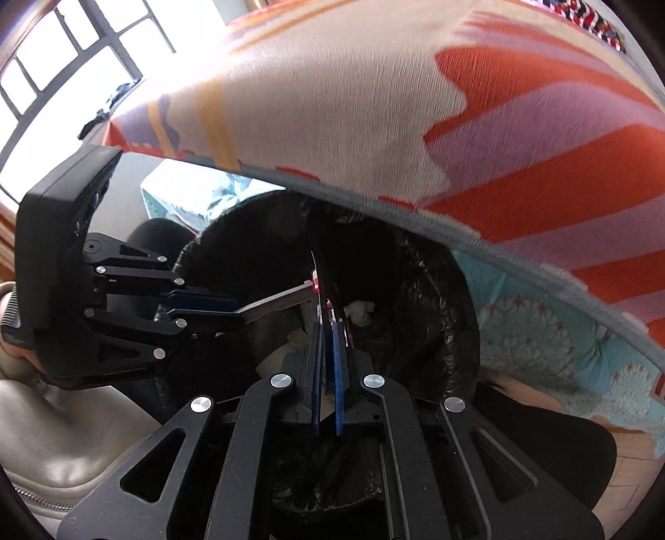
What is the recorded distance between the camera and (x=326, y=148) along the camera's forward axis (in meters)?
0.088

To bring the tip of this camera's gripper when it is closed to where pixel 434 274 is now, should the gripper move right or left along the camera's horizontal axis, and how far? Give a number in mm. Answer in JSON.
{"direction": "right", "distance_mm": 54}

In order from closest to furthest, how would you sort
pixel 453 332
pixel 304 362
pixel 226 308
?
pixel 304 362
pixel 453 332
pixel 226 308

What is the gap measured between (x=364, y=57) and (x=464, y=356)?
0.136m

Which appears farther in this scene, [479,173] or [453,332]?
[453,332]

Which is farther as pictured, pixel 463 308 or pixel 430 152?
pixel 463 308

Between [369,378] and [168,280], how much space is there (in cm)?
14.3

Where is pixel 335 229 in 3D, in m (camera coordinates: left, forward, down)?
(-0.002, 0.178, -0.030)

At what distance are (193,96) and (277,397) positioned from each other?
155mm

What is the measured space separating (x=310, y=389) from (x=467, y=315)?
0.300ft

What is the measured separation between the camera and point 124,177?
879 mm

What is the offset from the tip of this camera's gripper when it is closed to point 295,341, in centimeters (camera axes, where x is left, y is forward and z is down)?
(4.5, 16.7, 4.6)

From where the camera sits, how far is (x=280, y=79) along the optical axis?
0.250ft

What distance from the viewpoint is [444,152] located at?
0.216 ft

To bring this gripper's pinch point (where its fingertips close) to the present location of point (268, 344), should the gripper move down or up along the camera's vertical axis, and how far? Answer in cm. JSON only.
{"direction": "down", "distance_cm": 4.8}

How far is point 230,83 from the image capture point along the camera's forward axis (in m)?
0.088

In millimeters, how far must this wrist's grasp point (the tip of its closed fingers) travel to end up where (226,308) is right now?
82

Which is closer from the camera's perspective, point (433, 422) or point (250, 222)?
point (433, 422)

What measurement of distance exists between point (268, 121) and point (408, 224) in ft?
0.237

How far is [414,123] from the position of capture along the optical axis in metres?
0.064

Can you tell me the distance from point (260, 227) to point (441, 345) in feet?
0.507

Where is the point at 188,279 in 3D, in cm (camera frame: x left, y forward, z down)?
(11.9, 18.9, 0.5)

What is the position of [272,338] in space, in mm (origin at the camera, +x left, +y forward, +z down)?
(70, 289, 77)

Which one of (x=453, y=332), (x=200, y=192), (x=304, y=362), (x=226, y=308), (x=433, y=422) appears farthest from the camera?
(x=200, y=192)

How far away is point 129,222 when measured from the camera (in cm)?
101.6

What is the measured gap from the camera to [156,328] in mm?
122

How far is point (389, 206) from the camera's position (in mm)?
93
